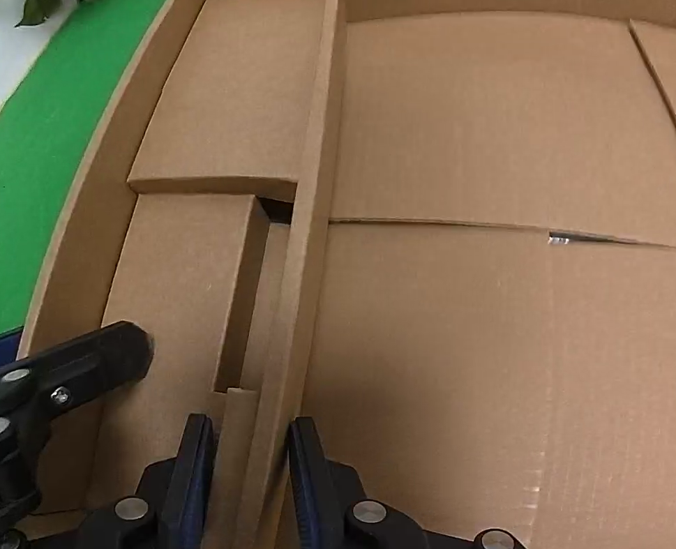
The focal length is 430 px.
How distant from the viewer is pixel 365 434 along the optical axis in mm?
158

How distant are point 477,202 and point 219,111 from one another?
0.379 feet

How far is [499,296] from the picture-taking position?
169mm

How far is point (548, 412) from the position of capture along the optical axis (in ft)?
0.488

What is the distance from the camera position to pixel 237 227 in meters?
0.147

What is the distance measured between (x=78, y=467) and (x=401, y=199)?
0.170m

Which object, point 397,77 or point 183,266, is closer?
point 183,266

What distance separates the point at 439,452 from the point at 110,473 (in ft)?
0.397

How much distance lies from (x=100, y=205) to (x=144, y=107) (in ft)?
0.171

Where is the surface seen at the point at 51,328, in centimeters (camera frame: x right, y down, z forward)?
(-9.1, 1.6, 11.6)

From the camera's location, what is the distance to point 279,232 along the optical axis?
15.9 cm

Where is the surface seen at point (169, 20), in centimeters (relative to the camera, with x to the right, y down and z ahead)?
(-7.5, -12.8, 17.5)

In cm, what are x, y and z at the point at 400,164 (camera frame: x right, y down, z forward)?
(3.0, -5.2, 19.8)

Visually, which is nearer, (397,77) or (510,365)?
(510,365)

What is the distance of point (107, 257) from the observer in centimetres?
14.4

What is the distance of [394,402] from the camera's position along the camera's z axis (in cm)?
16.1

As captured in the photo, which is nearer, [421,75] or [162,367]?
[162,367]

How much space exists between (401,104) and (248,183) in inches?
4.27

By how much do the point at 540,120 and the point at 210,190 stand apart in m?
0.168

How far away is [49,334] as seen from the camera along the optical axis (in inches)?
4.51

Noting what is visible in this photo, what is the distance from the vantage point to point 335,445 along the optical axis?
158 mm
